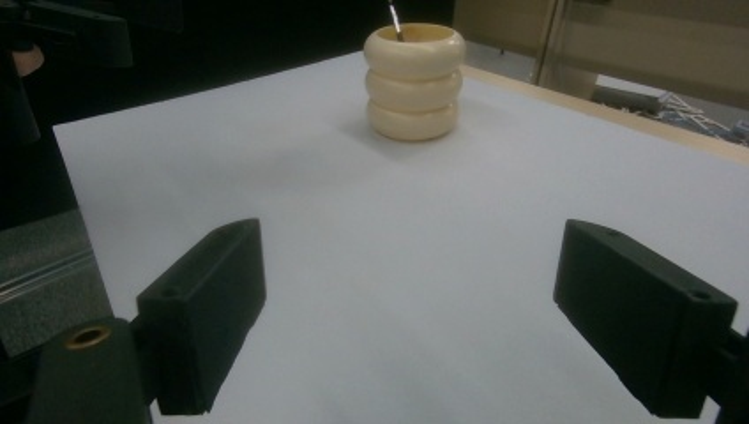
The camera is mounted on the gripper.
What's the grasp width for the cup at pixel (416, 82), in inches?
Around 3.8 in across.
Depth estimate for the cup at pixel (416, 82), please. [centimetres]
Roughly 36.4 cm from the viewpoint.
